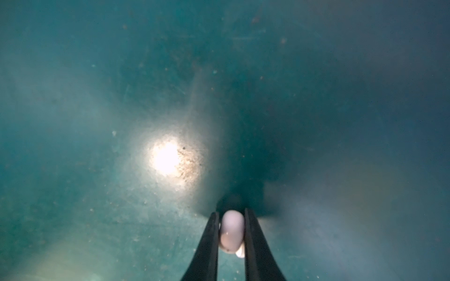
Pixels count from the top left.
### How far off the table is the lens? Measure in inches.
The lens's height over the table is 3.2 inches.

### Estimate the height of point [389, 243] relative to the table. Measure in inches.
Measured up from the table, point [389, 243] is at 0.0 inches.

